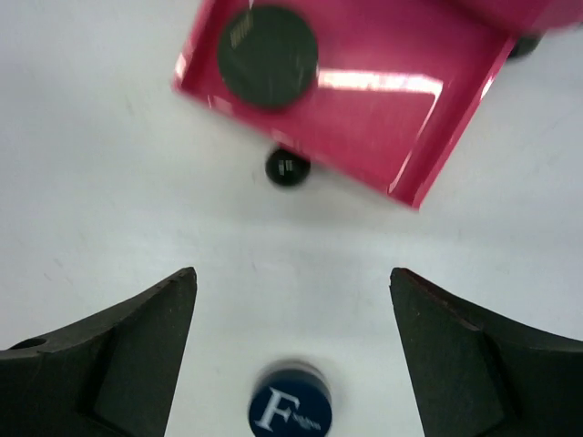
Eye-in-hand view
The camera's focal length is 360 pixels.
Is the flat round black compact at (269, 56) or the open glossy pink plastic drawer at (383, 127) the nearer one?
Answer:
The flat round black compact.
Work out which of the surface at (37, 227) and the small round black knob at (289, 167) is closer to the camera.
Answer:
The small round black knob at (289, 167).
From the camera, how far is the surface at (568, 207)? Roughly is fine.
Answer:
26 centimeters.
